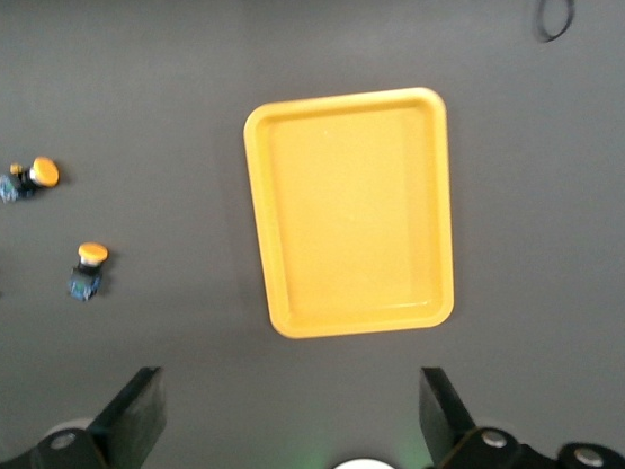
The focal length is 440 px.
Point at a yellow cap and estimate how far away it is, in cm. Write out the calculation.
Pixel: (45, 168)
Endpoints: (46, 158), (46, 186)
Apparent size = 186 - 158 = 28 px
Physical size ≈ 4.1 cm
Distance from the camera = focal length × physical size / apparent size = 440 × 4.1 / 28 = 64.4 cm
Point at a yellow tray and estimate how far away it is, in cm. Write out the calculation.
Pixel: (350, 177)
Endpoints: (342, 96), (365, 332)
Apparent size = √((365 - 342)² + (332 - 96)²) = 237 px
Physical size ≈ 33.5 cm
Distance from the camera = focal length × physical size / apparent size = 440 × 33.5 / 237 = 62.2 cm
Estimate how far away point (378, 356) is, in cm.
67.8
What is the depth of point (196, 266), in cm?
65.8
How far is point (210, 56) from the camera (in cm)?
59.1
